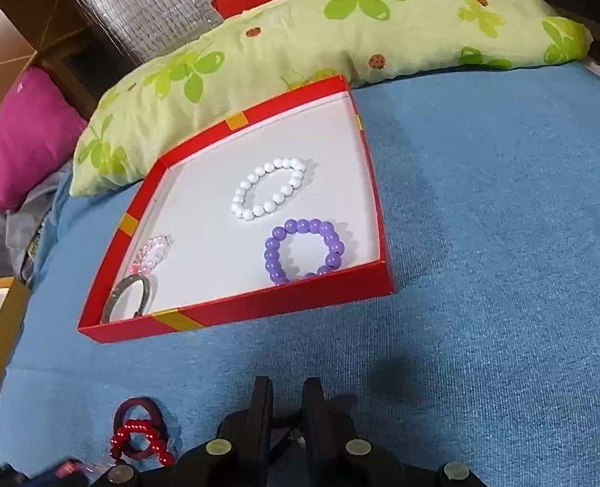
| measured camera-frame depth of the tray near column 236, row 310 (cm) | 18 |
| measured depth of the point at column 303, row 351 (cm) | 17 |
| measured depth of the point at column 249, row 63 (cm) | 33 |
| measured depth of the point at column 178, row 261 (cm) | 26 |
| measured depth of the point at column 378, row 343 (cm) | 15 |
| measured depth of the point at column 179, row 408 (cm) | 17 |
